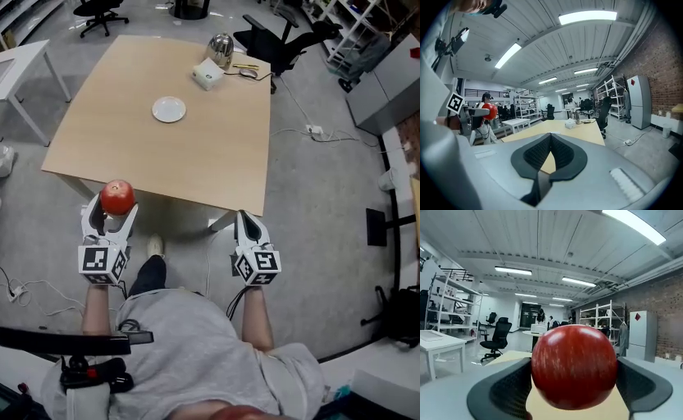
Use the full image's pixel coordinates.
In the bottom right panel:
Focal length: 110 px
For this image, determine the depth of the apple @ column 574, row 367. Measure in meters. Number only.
0.062

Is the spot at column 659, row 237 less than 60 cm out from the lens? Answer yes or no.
no

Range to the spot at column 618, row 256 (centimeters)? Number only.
206.3

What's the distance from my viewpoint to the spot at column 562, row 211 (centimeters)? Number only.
127.3

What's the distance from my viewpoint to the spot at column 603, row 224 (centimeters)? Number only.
133.0

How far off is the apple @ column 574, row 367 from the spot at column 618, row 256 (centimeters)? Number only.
297.5

